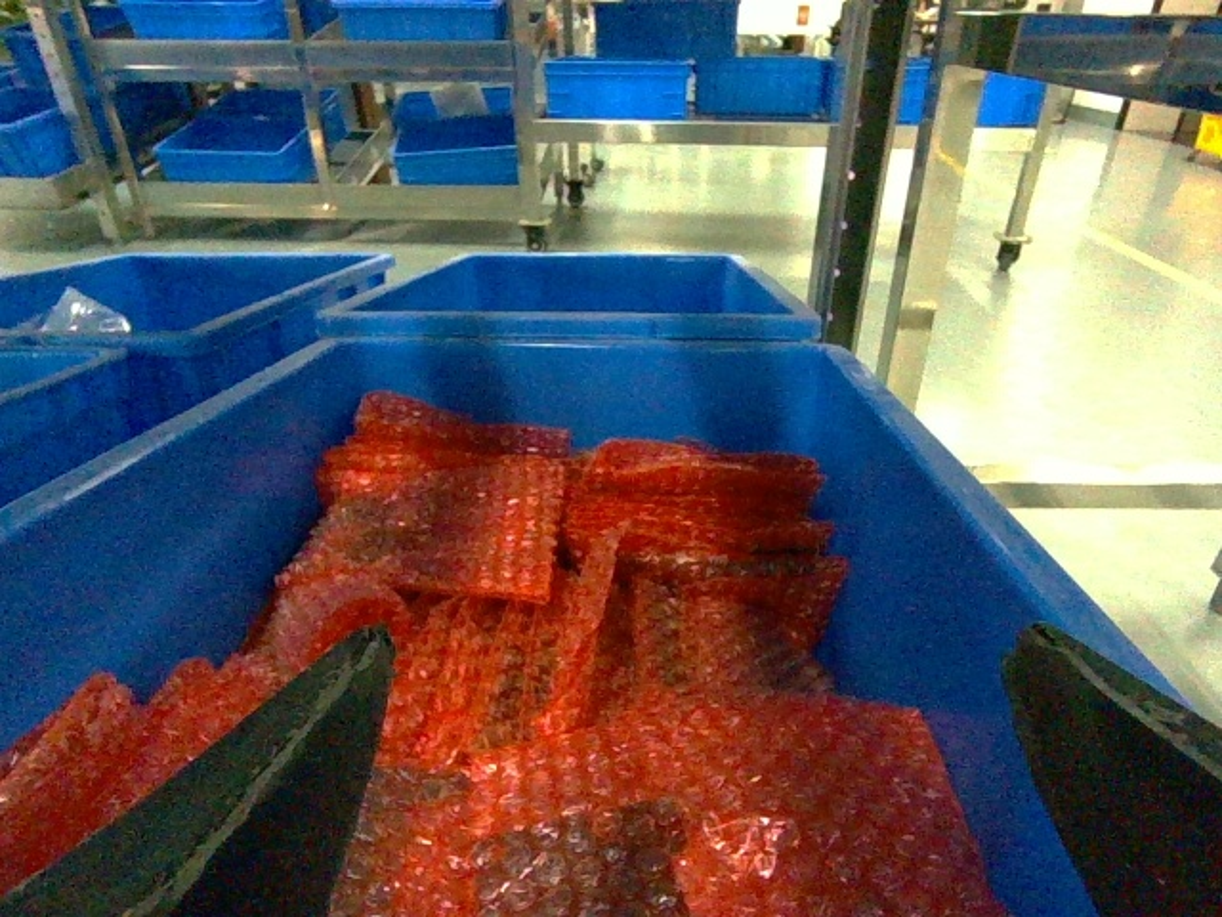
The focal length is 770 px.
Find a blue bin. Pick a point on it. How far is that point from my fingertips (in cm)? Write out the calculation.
Where the fingertips would meet: at (691, 648), depth ≈ 10.1 cm
Blue bin: at (697, 297), depth ≈ 96.7 cm
Ahead = object depth − fingertip depth = 96.7 − 10.1 = 86.6 cm
Right of the fingertips ≈ 8.4 cm
Down from the fingertips ≈ -24.8 cm
Straight-line distance = √(ahead² + right² + down²) = √(86.6² + 8.4² + (-24.8)²) = 90.5 cm
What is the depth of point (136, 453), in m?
0.317
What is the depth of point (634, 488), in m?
0.444
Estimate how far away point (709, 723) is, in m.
0.268
